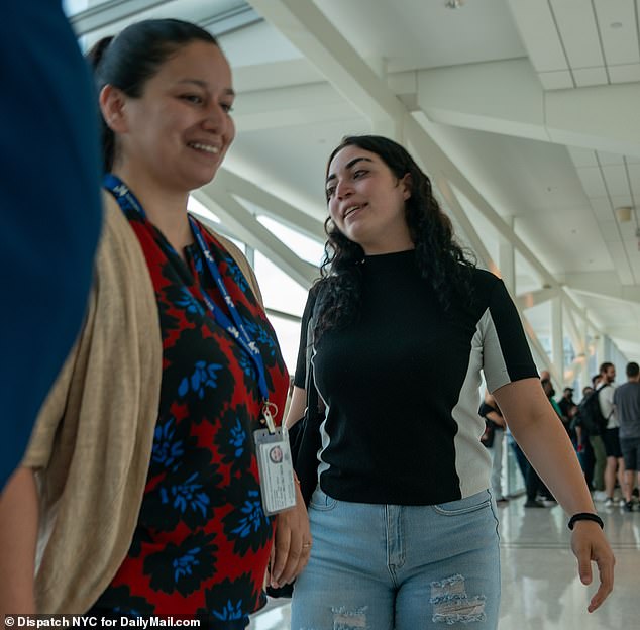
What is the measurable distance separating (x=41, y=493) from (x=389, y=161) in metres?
1.63

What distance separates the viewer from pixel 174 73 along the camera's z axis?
4.47 ft

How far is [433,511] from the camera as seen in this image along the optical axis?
204 cm

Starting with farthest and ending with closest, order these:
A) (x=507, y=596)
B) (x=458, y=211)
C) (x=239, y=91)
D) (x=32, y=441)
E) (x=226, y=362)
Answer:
1. (x=458, y=211)
2. (x=239, y=91)
3. (x=507, y=596)
4. (x=226, y=362)
5. (x=32, y=441)

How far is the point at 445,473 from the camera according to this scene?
2080mm

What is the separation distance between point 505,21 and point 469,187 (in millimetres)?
5522

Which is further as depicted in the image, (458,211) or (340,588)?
(458,211)

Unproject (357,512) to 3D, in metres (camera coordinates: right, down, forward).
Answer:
(0.09, 0.47, 2.07)

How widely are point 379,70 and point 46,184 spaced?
31.6ft

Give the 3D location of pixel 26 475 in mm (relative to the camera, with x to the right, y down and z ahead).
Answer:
(-346, 189, 1033)

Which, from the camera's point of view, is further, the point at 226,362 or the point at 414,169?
the point at 414,169

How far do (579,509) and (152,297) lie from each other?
139cm

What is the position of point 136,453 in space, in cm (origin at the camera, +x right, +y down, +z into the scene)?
(-23, 18, 112)

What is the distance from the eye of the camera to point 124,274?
3.73 feet

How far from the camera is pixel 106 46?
1.46 m

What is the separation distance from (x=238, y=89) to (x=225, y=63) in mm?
8641

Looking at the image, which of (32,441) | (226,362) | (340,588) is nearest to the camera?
(32,441)

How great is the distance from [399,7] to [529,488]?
7.10 meters

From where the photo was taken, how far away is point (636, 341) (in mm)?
38750

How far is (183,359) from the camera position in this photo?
1197mm

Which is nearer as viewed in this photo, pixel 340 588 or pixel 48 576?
pixel 48 576

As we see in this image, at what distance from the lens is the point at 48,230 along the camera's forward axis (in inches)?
16.7

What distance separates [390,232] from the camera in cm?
245
